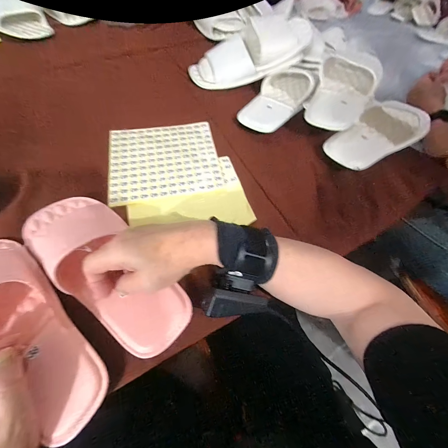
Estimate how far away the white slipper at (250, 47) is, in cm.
46.0
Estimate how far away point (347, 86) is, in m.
0.406
